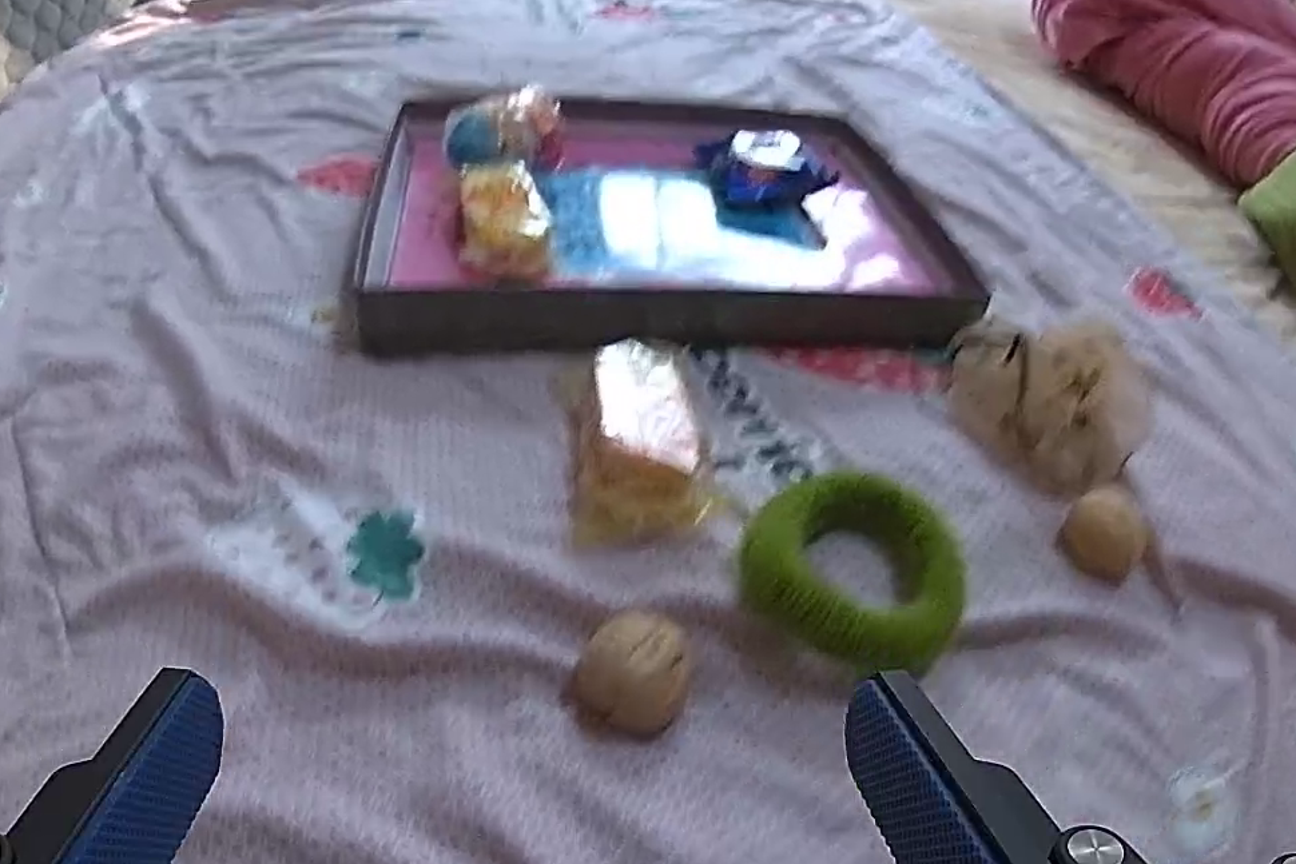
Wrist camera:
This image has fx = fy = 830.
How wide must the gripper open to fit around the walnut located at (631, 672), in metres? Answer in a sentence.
The real-world width of the walnut located at (631, 672) is close to 0.032 metres.
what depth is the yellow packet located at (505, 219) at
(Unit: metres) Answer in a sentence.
From the viewpoint of this photo, the yellow packet located at (505, 219) is 0.391 metres away.
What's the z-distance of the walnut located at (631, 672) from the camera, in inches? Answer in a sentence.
Along the camera's viewing axis, the walnut located at (631, 672) is 8.5 inches out.
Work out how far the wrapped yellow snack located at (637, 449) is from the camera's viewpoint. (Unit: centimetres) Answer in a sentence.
From the lens, the wrapped yellow snack located at (637, 449) is about 27.1 centimetres away.
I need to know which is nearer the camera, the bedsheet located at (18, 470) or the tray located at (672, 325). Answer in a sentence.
Between the bedsheet located at (18, 470) and the tray located at (672, 325), the lens is nearest to the bedsheet.
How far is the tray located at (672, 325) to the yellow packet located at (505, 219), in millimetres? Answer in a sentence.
The distance separating the tray located at (672, 325) and the yellow packet located at (505, 219) is roughly 100 millimetres.
